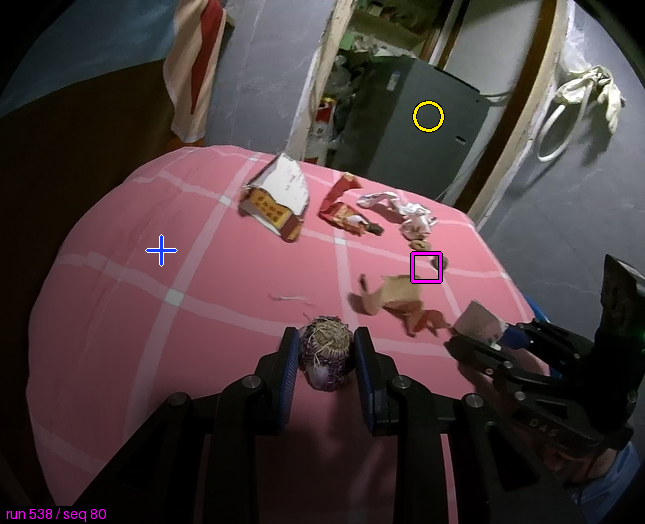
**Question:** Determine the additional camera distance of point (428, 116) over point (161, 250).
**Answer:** 70.7 centimetres.

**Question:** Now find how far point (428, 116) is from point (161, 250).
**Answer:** 110.6 centimetres.

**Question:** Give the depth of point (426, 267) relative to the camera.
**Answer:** 23.2 centimetres.

